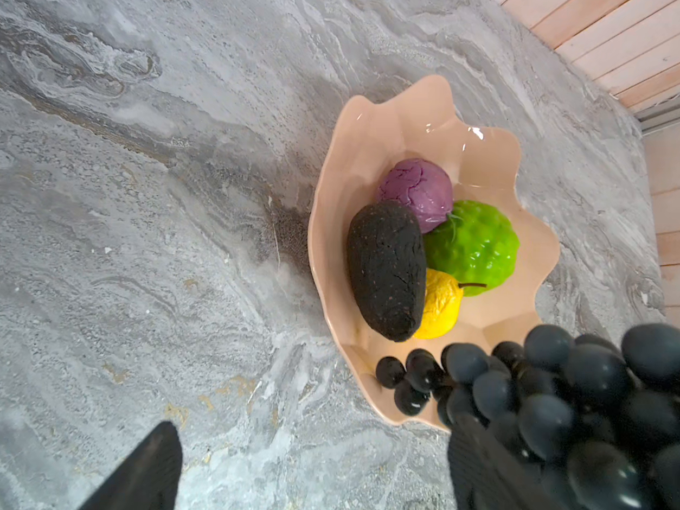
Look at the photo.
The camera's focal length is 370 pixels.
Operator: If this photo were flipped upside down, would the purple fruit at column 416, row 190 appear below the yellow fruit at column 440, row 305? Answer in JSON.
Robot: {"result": "yes"}
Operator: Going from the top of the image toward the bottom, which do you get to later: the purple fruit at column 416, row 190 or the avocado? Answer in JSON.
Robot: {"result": "the avocado"}
